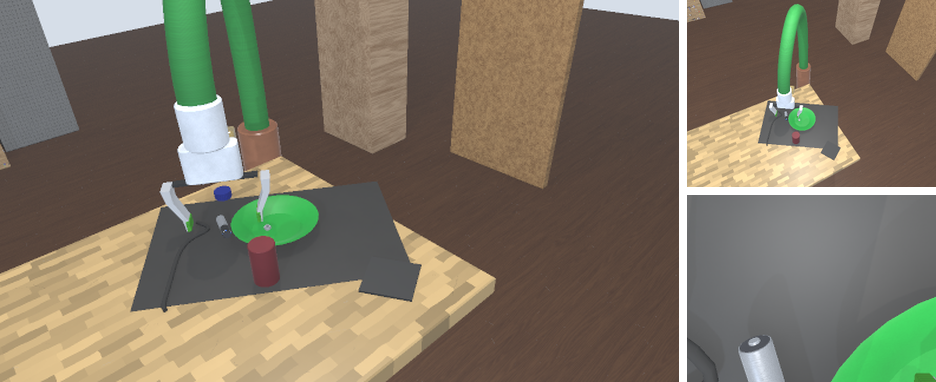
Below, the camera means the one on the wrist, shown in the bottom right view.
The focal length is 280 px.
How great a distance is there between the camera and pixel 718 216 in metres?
0.107

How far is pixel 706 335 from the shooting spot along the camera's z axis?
4.75 inches

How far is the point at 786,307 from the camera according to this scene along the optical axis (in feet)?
0.397

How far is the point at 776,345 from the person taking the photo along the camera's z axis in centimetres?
12.5

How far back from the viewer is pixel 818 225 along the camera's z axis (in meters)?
0.113

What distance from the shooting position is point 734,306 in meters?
0.118

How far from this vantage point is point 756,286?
117mm
